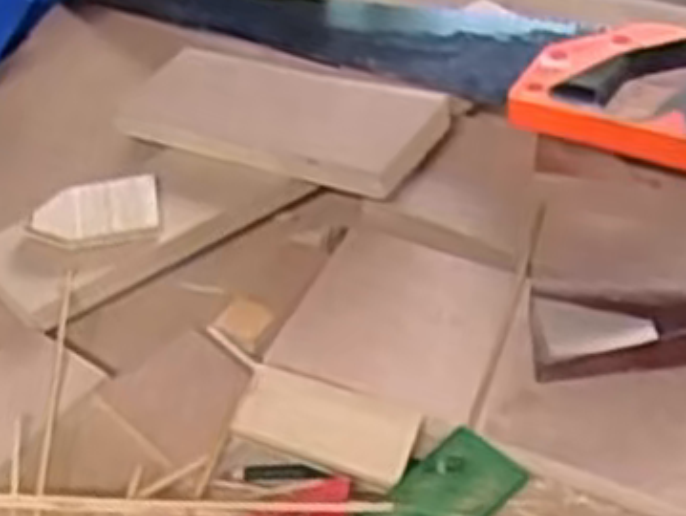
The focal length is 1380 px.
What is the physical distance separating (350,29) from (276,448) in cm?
35.6

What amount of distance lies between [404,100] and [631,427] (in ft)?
0.87

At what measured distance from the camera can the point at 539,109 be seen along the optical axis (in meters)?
0.84

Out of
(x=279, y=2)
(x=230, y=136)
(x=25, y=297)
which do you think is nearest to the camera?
(x=25, y=297)

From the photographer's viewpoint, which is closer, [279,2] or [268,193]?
[268,193]

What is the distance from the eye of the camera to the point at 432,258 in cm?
79.4

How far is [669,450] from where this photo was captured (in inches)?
27.33

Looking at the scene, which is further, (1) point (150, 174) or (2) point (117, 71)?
(2) point (117, 71)

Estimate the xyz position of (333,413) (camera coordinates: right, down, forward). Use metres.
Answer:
(-0.005, 0.079, 0.702)

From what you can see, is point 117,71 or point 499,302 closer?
point 499,302

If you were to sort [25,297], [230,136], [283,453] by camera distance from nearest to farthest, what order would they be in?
[283,453]
[25,297]
[230,136]

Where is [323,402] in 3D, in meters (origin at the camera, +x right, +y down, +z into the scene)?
(-0.010, 0.074, 0.705)

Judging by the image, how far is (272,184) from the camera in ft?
2.68

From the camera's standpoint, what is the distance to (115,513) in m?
0.66

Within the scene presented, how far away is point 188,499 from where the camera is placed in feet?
2.21

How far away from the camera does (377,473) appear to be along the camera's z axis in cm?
68.3

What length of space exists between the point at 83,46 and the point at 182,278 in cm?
24.2

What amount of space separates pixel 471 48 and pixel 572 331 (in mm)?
259

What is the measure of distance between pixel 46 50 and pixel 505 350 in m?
0.41

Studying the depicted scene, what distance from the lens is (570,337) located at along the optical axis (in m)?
0.72

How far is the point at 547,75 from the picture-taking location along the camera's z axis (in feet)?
2.82

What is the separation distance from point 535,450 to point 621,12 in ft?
1.31

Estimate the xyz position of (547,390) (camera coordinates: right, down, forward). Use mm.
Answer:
(106, 69, 721)
